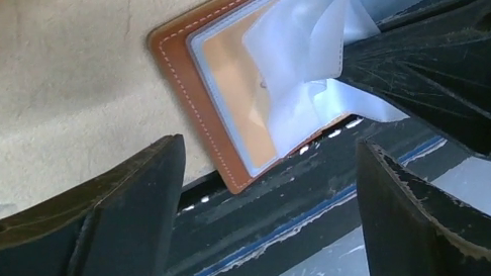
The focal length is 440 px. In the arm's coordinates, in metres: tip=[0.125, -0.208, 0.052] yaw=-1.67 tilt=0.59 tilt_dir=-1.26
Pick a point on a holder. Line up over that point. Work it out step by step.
Holder: at (205, 93)
Going straight down, the gripper lands at: (218, 83)
Offset right in the picture ≈ -0.006 m
Offset up in the picture ≈ -0.004 m
Picture right, in the arm's axes = (cos(yaw), sin(yaw)) = (cos(-1.67), sin(-1.67)) = (-0.099, -0.995)
Picture up, in the arm's axes = (-sin(yaw), cos(yaw)) = (0.995, -0.099)
Move = offset right × picture right + offset up × picture up = -0.006 × (-0.099, -0.995) + (-0.004) × (0.995, -0.099) = (-0.003, 0.006) m
Target = tip + move = (0.125, -0.208) + (-0.003, 0.006) = (0.122, -0.202) m
Distance to move = √((-0.003)² + 0.006²) = 0.007 m
Lined up to begin with (within 0.02 m)? 0.007 < 0.02, so yes
